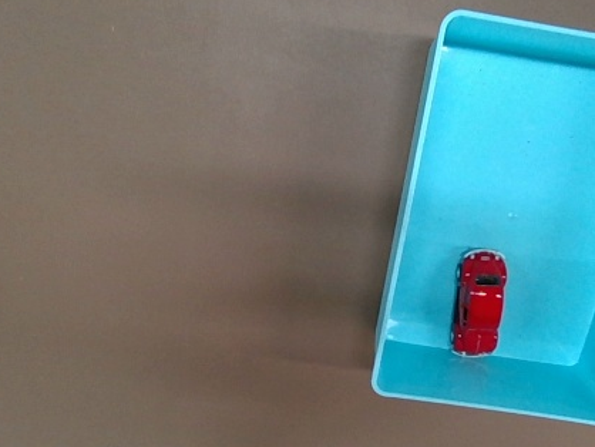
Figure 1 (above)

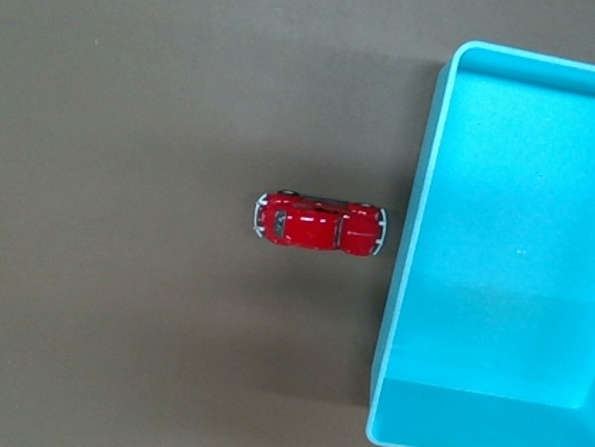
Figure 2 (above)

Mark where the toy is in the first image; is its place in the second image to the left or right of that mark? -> left
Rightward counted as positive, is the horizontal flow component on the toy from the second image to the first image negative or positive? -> positive
